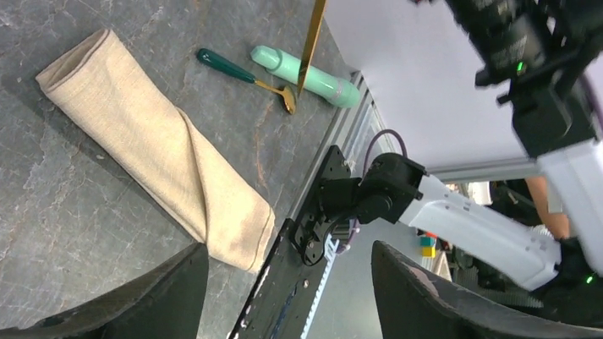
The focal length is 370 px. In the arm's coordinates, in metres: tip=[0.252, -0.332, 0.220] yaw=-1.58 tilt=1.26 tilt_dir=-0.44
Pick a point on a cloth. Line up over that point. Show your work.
Cloth: pixel (93, 82)
Where the gripper would land: (71, 255)
Gap right in the image ≈ -0.011 m (measured parallel to the ground, though from here the point appears right of the landing spot)
Gap up in the image ≈ 0.123 m
Image right, in the arm's axes = (cos(yaw), sin(yaw)) = (cos(-1.58), sin(-1.58)) = (-0.009, -1.000)
Image up, in the arm's axes = (-sin(yaw), cos(yaw)) = (1.000, -0.009)
Move = gap right × image right + gap up × image up = -0.011 × (-0.009, -1.000) + 0.123 × (1.000, -0.009) = (0.123, 0.010) m
Target = tip + move = (0.252, -0.332) + (0.123, 0.010) = (0.375, -0.322) m
Distance to move = √(0.123² + 0.010²) = 0.123 m
Lined up before the move (within 0.02 m)? 0.123 ≥ 0.02, so no
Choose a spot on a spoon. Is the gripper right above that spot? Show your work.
Spoon: pixel (208, 57)
Where the gripper would land: (71, 255)
Gap right in the image ≈ 0.114 m
Gap up in the image ≈ 0.211 m
Image right, in the arm's axes = (cos(yaw), sin(yaw)) = (cos(-1.58), sin(-1.58)) = (-0.009, -1.000)
Image up, in the arm's axes = (-sin(yaw), cos(yaw)) = (1.000, -0.009)
Move = gap right × image right + gap up × image up = 0.114 × (-0.009, -1.000) + 0.211 × (1.000, -0.009) = (0.210, -0.116) m
Target = tip + move = (0.252, -0.332) + (0.210, -0.116) = (0.462, -0.448) m
Distance to move = √(0.210² + (-0.116)²) = 0.240 m
Lined up (within 0.02 m)? 0.240 ≥ 0.02, so no
